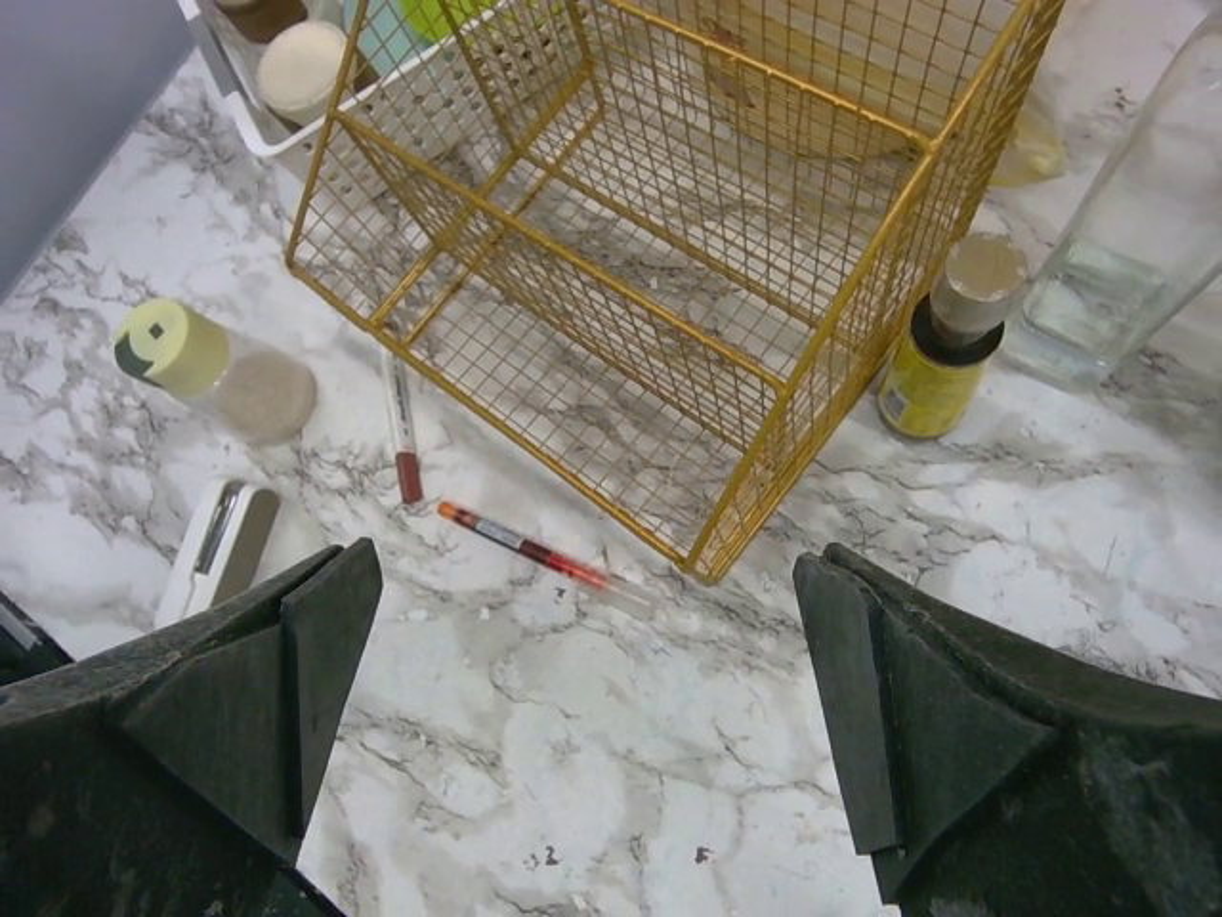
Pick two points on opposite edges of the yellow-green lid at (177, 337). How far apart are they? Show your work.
True span: about 4.4 cm
Edges: (155, 383), (191, 309)
Span in pixels = sqrt((191 - 155)^2 + (383 - 309)^2) = 82 px
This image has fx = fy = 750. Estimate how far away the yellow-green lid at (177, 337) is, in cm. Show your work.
Depth = focal length * true span / span in pixels = 750 * 4.4 / 82 = 40.2 cm
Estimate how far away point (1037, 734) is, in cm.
6.7
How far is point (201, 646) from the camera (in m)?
0.092
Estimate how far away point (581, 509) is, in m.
0.435
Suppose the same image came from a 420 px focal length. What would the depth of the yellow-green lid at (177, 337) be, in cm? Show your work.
Depth = focal length * true span / span in pixels = 420 * 4.4 / 82 = 22.5 cm
